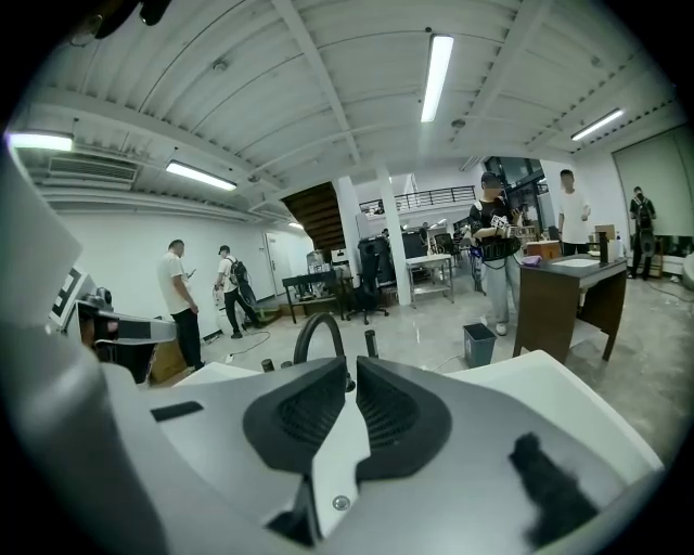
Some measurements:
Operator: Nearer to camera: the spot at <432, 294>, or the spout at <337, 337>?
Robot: the spout at <337, 337>
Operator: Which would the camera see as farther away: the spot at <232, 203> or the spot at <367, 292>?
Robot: the spot at <232, 203>
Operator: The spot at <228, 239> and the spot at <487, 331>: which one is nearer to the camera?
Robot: the spot at <487, 331>
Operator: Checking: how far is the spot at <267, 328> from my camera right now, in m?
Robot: around 2.84 metres
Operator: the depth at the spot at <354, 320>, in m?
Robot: around 2.65 metres
